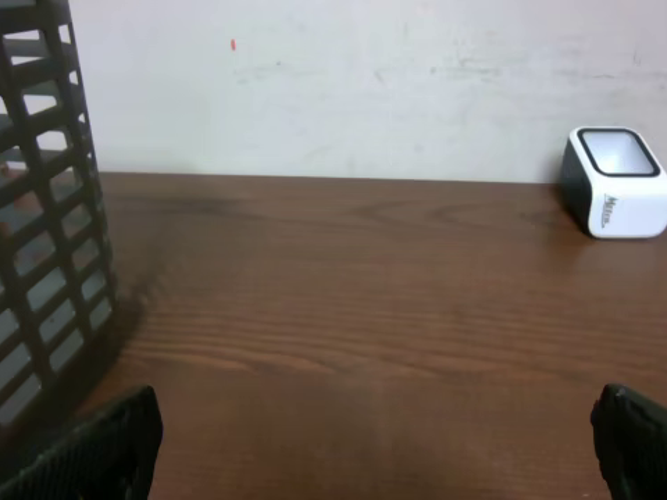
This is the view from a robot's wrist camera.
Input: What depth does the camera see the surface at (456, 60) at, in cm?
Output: 53.1 cm.
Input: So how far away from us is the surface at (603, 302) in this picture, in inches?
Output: 14.7 in.
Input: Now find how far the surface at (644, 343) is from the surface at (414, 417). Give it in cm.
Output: 19.6 cm.
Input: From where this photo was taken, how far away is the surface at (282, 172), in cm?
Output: 64.0 cm.
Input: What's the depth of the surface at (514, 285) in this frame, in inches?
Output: 15.7 in.
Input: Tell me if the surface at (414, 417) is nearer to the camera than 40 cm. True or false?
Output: True.
